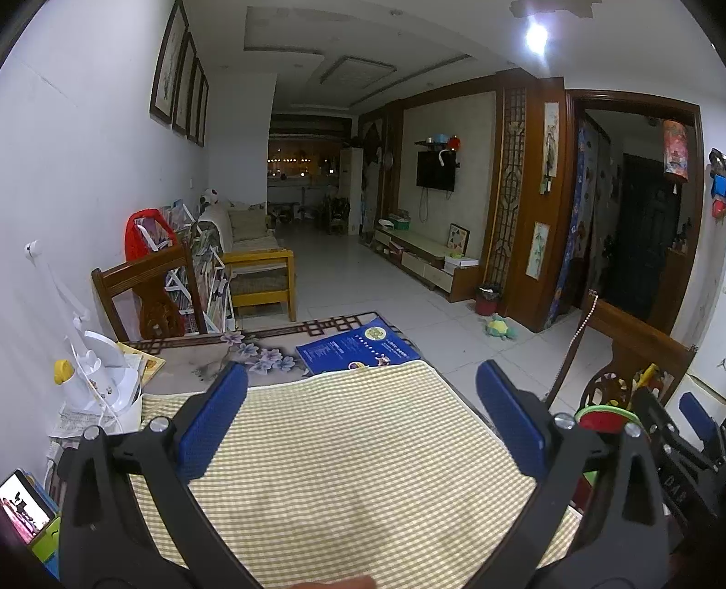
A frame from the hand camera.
1. Estimate the distance between the camera and the blue booklet near [358, 346]. Give it in m.
approximately 0.70 metres
2. What is the distance between the camera and the point at [189, 71]? Give it in m.
approximately 1.30 metres
3. Need to know the nearer one: the point at [466, 484] or the point at [363, 57].
the point at [466, 484]
4. Find the yellow checked cloth and give the pixel.
[346, 463]
